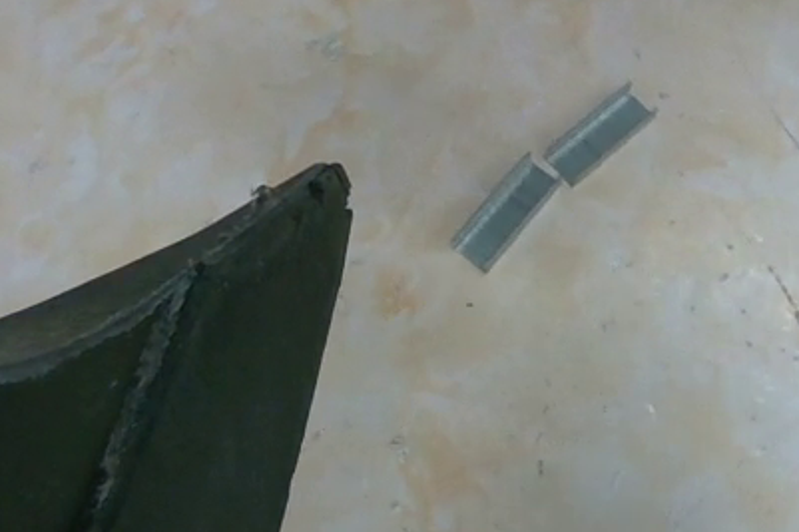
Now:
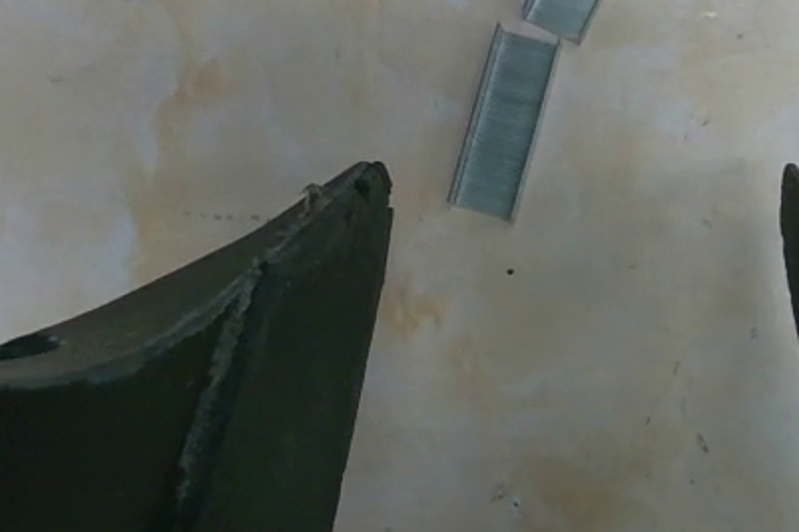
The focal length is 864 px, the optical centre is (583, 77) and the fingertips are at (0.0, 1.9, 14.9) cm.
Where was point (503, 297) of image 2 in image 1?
[458, 318]
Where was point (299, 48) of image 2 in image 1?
[408, 124]
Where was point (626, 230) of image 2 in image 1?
[552, 309]
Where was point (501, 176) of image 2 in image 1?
[487, 243]
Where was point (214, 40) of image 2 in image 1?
[362, 100]
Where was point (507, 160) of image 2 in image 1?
[495, 235]
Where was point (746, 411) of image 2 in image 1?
[576, 457]
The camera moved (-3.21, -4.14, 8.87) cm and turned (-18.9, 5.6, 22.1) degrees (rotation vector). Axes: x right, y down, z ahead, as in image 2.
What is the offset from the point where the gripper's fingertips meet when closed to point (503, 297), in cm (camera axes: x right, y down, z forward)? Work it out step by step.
In image 1: (458, 318)
Lens distortion: small
Corrected for the turn = (458, 318) rotated by (18.9, -5.6, -22.1) degrees = (423, 79)
Shift in y = 79 - 297 = -218 px
Pixels from centre = 79 - 77 = 2 px
Depth = (focal length * move down - pixels from centre * move ahead) / shift = (864 * (-4.14) - 2 * 8.87) / (-218) = (-3576.96 - 17.74) / (-218) = -3594.7 / (-218) = 16.5 cm
Right of the camera = (x - centre x) * depth / focal length = (503 - 583) * 16.5 / 864 = -1.5 cm
Down from the camera = (y - centre y) * depth / focal length = (297 - 77) * 16.5 / 864 = 4.2 cm
From the fingertips = (right, down, depth) - fingertips = (-1.5, 4.2, 16.5) - (0.0, 1.9, 14.9) = (-1.5, 2.3, 1.6) cm
Would closing now pinch that exact spot? no
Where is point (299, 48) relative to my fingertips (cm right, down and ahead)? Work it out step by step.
In image 1: (408, 124)
Lens distortion: small
Corrected for the turn = (408, 124) rotated by (18.9, -5.6, -22.1) degrees = (290, -78)
Shift in y = -78 - 48 = -126 px
Pixels from centre = -78 - 77 = -155 px
Depth = (focal length * move down - pixels from centre * move ahead) / shift = (864 * (-4.14) - (-155) * 8.87) / (-126) = (-3576.96 - (-1374.85)) / (-126) = -2202.11 / (-126) = 17.5 cm
Right of the camera = (x - centre x) * depth / focal length = (299 - 583) * 17.5 / 864 = -5.8 cm
Down from the camera = (y - centre y) * depth / focal length = (48 - 77) * 17.5 / 864 = -0.6 cm
From the fingertips = (right, down, depth) - fingertips = (-5.8, -0.6, 17.5) - (0.0, 1.9, 14.9) = (-5.8, -2.5, 2.6) cm
Would closing now pinch that exact spot? no
